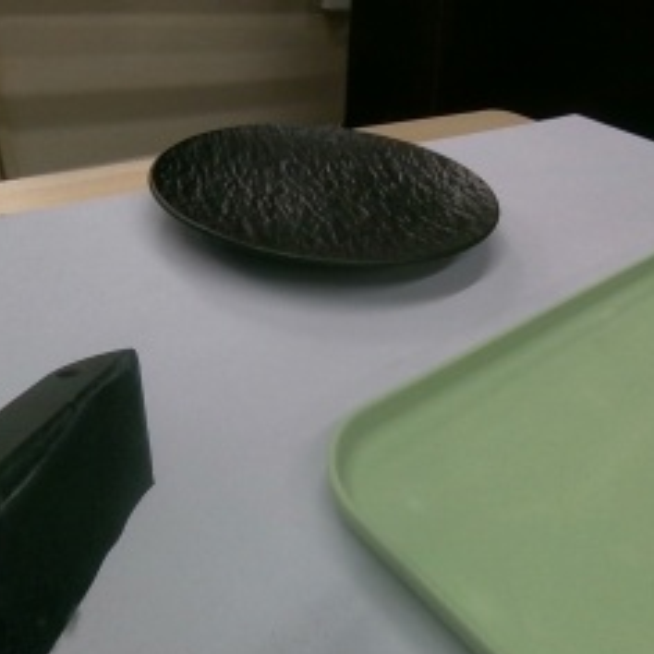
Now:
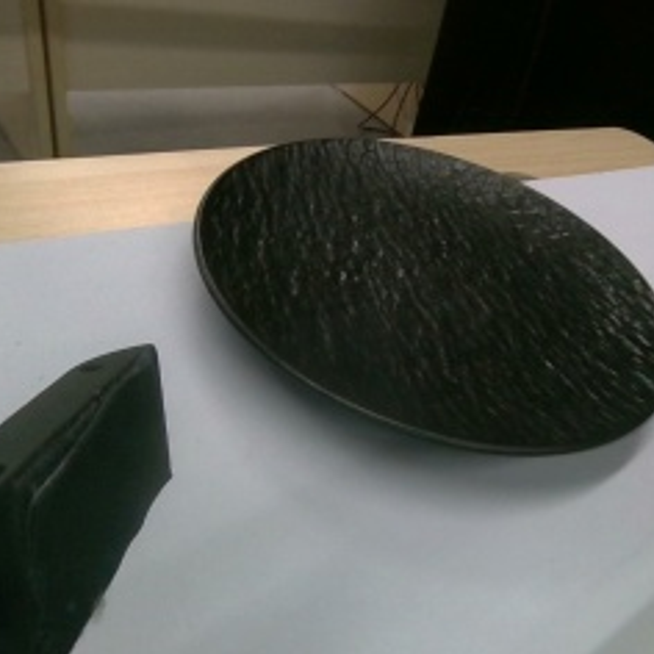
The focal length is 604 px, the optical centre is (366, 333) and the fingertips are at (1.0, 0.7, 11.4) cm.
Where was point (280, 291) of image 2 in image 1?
[214, 211]
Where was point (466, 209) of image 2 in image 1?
[351, 159]
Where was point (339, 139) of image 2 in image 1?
[249, 126]
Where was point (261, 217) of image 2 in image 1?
[196, 175]
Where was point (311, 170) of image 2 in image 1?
[230, 147]
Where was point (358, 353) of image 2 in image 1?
[273, 238]
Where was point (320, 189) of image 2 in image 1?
[238, 158]
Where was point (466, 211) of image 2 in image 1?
[351, 161]
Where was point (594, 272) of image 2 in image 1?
[447, 183]
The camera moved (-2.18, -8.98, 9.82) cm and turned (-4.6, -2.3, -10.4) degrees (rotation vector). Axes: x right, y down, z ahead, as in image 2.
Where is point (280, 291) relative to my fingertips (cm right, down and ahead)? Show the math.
Match in image 1: (214, 211)
Lens distortion: small
With the camera's turn undone = (214, 211) rotated by (4.6, 2.3, 10.4) degrees = (266, 137)
Parallax in y = 137 - 291 = -154 px
Pixels from centre = 137 - 333 = -196 px
Depth = (focal length · move down - pixels from centre · move ahead) / parallax = (604 · (-8.98) - (-196) · 9.82) / (-154) = (-5423.92 - (-1924.72)) / (-154) = -3499.2 / (-154) = 22.7 cm
Right of the camera = (x - centre x) · depth / focal length = (280 - 366) · 22.7 / 604 = -3.2 cm
Down from the camera = (y - centre y) · depth / focal length = (291 - 333) · 22.7 / 604 = -1.6 cm
Offset = (right, down, depth) - fingertips = (-3.2, -1.6, 22.7) - (1.0, 0.7, 11.4) = (-4.2, -2.3, 11.3) cm
Between the fingers? no
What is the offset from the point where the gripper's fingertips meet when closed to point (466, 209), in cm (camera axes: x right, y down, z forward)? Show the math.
Match in image 1: (351, 159)
Lens distortion: small
With the camera's turn undone = (351, 159) rotated by (4.6, 2.3, 10.4) degrees = (412, 108)
Parallax in y = 108 - 209 = -101 px
Pixels from centre = 108 - 333 = -225 px
Depth = (focal length · move down - pixels from centre · move ahead) / parallax = (604 · (-8.98) - (-225) · 9.82) / (-101) = (-5423.92 - (-2209.5)) / (-101) = -3214.42 / (-101) = 31.8 cm
Right of the camera = (x - centre x) · depth / focal length = (466 - 366) · 31.8 / 604 = 5.3 cm
Down from the camera = (y - centre y) · depth / focal length = (209 - 333) · 31.8 / 604 = -6.5 cm
Offset = (right, down, depth) - fingertips = (5.3, -6.5, 31.8) - (1.0, 0.7, 11.4) = (4.3, -7.2, 20.4) cm
Between the fingers? no
